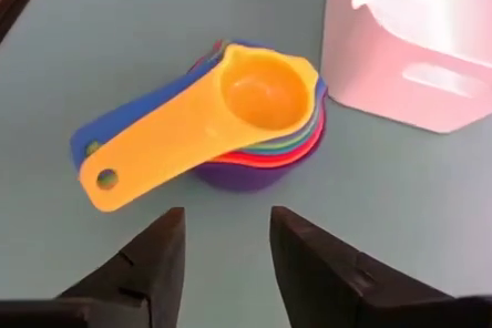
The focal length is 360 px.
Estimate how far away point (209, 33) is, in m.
0.297
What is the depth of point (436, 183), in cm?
27.2
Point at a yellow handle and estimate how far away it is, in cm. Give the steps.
Location: (246, 105)
Edges: (81, 166), (312, 66)
Span in pixels = sqrt((312 - 81)^2 + (166 - 66)^2) = 252 px
Physical span: about 13.3 cm
Distance from the camera = focal length * physical span / span in pixels = 360 * 13.3 / 252 = 19.0 cm
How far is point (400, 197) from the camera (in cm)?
26.2
